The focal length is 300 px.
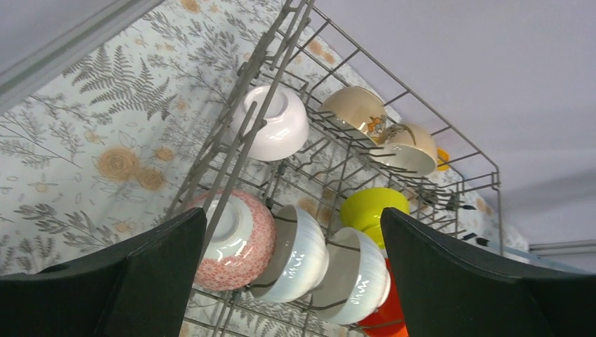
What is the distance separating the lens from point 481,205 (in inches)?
32.26

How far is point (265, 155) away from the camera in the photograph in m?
0.38

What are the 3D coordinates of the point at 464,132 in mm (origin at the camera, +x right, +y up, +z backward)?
(387, 93, -705)

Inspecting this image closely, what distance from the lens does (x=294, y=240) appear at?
0.32 meters

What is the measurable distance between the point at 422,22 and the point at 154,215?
0.55 meters

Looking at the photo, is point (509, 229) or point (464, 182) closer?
point (464, 182)

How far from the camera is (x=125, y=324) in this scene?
7.9cm

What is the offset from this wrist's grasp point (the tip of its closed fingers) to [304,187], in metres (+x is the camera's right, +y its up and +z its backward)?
(0.011, -0.007, -0.364)

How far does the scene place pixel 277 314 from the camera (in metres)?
0.42

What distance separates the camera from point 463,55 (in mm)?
571

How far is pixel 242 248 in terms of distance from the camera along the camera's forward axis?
1.015 feet

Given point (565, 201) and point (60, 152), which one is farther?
point (565, 201)

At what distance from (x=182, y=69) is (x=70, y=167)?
0.677 ft

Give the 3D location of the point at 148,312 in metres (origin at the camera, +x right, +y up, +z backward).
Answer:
(-0.046, -0.043, -0.091)

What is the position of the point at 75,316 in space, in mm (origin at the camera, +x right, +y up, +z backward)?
(-46, -30, -61)

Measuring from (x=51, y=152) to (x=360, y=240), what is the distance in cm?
36.9

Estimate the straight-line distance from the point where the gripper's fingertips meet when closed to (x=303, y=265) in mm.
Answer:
182

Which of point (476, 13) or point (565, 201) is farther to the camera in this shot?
point (565, 201)

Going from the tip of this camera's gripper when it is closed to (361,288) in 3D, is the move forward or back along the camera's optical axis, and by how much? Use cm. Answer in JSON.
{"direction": "forward", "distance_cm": 19.2}

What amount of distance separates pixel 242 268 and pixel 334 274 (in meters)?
0.12

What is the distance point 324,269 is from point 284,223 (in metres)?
0.07

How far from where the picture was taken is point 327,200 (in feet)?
1.75

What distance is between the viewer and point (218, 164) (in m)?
0.44

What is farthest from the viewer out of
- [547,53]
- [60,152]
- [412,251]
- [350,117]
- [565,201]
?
[565,201]

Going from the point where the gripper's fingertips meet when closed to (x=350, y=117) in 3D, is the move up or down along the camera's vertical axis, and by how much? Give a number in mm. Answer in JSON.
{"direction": "up", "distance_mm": 98}

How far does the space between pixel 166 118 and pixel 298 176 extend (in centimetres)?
22.2

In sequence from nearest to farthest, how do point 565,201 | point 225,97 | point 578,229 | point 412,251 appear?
point 412,251, point 225,97, point 565,201, point 578,229
